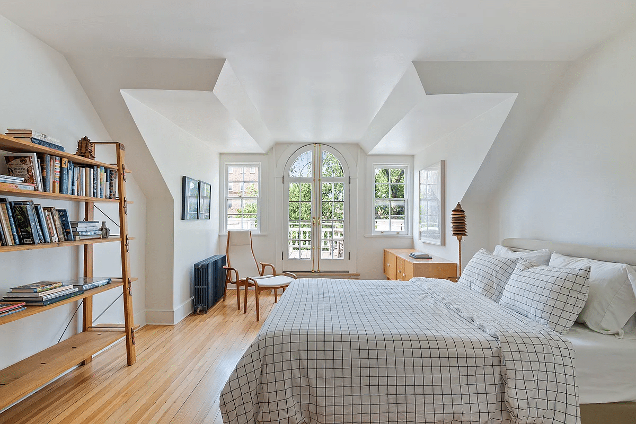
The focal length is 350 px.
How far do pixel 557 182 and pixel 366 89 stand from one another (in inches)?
71.7

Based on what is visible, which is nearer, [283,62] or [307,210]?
[283,62]

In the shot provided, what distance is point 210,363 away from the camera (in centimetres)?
298

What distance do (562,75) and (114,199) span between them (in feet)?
12.4

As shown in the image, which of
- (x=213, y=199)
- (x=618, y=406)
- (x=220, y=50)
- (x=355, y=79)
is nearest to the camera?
(x=618, y=406)

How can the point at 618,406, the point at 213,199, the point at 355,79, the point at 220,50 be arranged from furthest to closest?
the point at 213,199 → the point at 355,79 → the point at 220,50 → the point at 618,406

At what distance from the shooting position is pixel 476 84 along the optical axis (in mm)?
2904

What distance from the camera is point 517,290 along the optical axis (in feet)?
7.45

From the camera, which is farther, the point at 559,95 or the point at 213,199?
the point at 213,199

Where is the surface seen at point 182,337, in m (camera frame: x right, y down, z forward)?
(-1.40, 1.29, 3.64)

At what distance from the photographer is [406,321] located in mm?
2084

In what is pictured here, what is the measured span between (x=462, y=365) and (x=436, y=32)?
2.00 meters

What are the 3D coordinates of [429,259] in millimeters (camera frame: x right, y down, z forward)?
(1407, 598, 4469)

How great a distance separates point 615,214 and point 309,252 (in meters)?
4.18

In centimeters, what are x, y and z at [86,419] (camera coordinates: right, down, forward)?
(-140, 125, 213)

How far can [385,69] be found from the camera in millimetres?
2820

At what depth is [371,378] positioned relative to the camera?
68.6 inches

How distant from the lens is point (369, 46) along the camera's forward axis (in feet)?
8.09

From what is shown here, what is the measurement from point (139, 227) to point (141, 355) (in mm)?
1414

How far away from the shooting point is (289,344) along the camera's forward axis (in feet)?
5.92

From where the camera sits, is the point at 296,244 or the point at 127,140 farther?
the point at 296,244

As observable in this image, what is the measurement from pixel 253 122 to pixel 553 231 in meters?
3.29

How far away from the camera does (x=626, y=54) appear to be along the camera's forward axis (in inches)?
90.4
